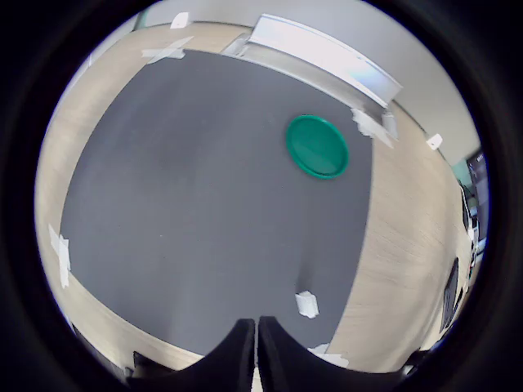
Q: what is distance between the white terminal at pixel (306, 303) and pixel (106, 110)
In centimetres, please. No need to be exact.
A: Approximately 35 cm
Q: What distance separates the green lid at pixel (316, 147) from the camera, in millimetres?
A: Approximately 271 mm
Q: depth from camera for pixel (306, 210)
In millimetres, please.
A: Approximately 247 mm
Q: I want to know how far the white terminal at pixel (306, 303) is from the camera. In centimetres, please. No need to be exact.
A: Approximately 20 cm
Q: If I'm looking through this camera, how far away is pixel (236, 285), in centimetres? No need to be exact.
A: Approximately 21 cm
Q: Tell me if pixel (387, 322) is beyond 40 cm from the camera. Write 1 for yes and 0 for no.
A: 0
